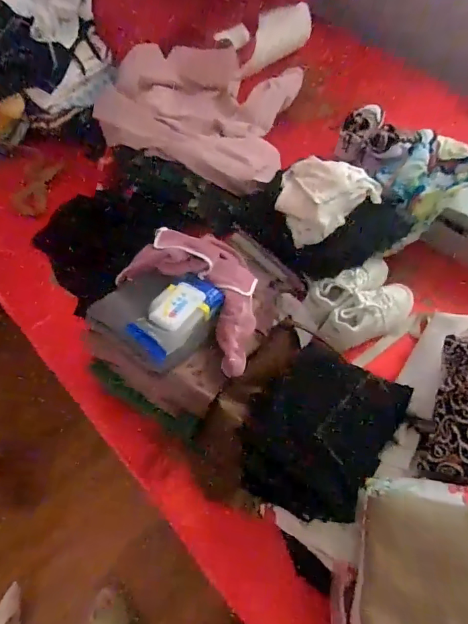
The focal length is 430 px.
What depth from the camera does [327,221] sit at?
95.6 centimetres

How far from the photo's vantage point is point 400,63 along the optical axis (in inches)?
63.58

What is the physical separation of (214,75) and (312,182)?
0.649 metres

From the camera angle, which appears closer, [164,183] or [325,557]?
[325,557]

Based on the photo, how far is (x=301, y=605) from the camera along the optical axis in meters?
0.707

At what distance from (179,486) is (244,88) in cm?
128.2

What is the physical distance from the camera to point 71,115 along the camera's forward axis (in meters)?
1.326

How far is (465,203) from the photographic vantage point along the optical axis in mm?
1195

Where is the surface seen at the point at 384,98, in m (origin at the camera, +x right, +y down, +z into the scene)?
(0.593, -0.840, 1.693)

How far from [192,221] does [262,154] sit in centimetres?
28.3

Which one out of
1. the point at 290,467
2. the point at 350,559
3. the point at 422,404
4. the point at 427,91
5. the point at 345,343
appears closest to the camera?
the point at 350,559

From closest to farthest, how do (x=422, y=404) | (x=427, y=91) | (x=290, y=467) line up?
(x=290, y=467) < (x=422, y=404) < (x=427, y=91)

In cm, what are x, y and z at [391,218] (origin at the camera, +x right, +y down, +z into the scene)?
(41.2, -24.5, 112.7)

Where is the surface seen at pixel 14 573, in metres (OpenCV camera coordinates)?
(-0.585, 0.696, 1.146)

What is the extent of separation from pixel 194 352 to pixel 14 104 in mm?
994

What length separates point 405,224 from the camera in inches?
43.73

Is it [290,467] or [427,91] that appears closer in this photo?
[290,467]

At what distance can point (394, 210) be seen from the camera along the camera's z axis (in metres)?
1.123

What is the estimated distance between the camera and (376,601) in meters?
0.657

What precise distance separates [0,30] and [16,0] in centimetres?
8.9

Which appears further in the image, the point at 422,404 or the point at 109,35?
the point at 109,35

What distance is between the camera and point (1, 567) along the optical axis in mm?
1144

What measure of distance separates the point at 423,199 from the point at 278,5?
842 millimetres
